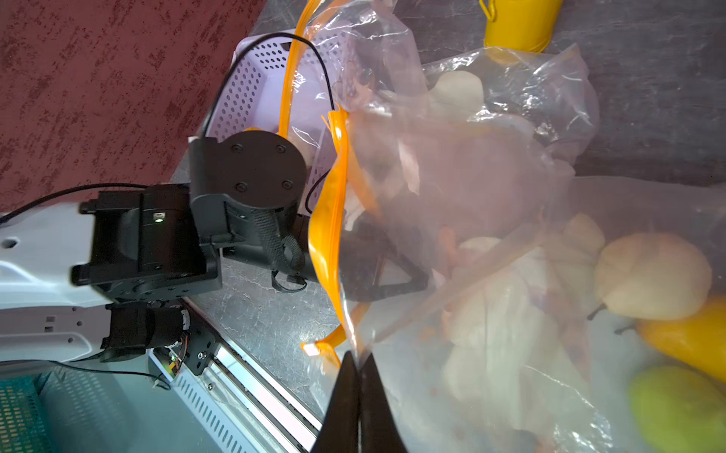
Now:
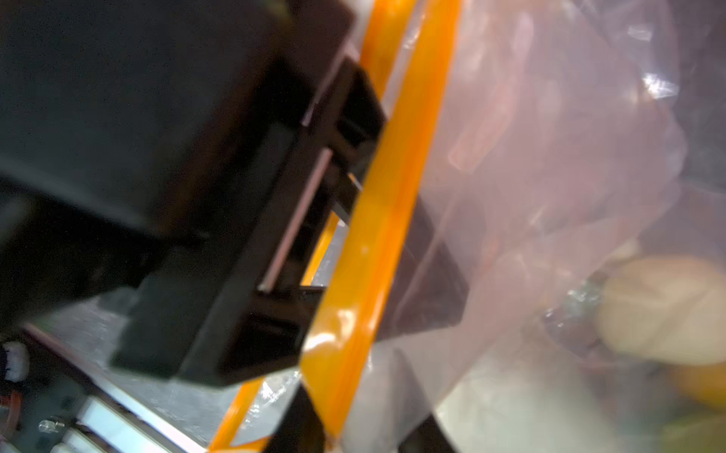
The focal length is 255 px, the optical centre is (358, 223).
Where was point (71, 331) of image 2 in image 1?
[209, 306]
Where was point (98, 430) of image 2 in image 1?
[223, 363]
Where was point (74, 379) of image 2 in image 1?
[211, 332]
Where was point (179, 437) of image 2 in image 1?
[262, 371]
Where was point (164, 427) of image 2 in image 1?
[255, 365]
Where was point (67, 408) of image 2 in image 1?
[209, 348]
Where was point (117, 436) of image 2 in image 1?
[232, 367]
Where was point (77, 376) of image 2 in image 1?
[213, 331]
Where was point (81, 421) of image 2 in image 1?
[215, 357]
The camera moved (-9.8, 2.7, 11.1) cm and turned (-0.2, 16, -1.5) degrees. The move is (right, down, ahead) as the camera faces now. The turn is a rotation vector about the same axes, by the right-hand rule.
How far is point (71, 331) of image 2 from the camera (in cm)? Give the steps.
In image 1: (209, 306)
Lens distortion: small
Without the rotation = (209, 306) rotated by (0.2, -16, 1.5) degrees = (89, 320)
Parallax in x = 89 − 71 = 18 px
Pixels from centre = 89 − 358 = -269 px
Depth = (focal length × move right − pixels from centre × move ahead) ÷ parallax = (255 × (-9.8) − (-269) × 11.1) ÷ 18 = (-2499 − (-2985.9)) ÷ 18 = 486.9 ÷ 18 = 27.0 cm
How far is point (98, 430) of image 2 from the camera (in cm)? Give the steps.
In image 1: (223, 363)
Lens distortion: small, but non-square pixels can throw off triangulation
Depth by eye ≈ 24.9 cm
